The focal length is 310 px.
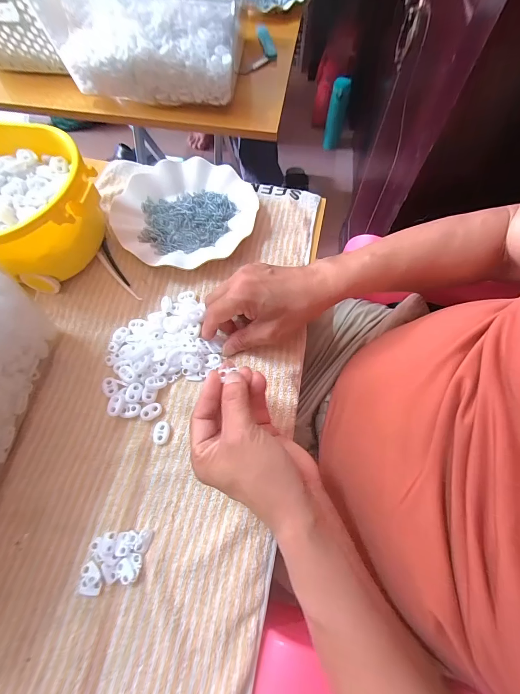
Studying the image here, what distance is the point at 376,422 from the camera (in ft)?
0.867

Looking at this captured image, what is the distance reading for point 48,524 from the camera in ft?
0.939

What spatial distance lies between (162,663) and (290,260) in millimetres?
414

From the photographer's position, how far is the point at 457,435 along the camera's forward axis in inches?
8.55

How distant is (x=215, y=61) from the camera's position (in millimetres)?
458

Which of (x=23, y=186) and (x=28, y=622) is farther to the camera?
(x=23, y=186)

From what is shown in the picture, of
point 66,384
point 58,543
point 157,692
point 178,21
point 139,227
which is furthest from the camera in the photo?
point 178,21

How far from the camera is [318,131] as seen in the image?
4.999 ft

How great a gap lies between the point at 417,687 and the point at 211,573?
162mm

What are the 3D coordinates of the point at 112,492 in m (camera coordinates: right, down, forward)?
(-0.143, 0.140, 0.296)

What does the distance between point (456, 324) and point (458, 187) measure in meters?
0.343

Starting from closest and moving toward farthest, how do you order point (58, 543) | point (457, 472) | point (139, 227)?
point (457, 472) < point (58, 543) < point (139, 227)

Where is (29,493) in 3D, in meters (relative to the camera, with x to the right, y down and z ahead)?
(-0.222, 0.141, 0.296)

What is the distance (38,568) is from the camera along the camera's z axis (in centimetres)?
27.3

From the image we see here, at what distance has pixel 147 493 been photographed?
0.295 metres

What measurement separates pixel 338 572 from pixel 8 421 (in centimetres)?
31.6

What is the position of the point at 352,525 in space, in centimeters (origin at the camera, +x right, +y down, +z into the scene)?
(7.9, 15.3, 26.4)

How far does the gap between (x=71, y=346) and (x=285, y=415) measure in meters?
0.256

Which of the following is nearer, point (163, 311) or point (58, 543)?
point (58, 543)

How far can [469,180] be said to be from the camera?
0.473 metres

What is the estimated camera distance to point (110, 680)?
24.5cm

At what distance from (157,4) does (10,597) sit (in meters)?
0.724

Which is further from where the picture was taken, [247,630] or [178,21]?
[178,21]
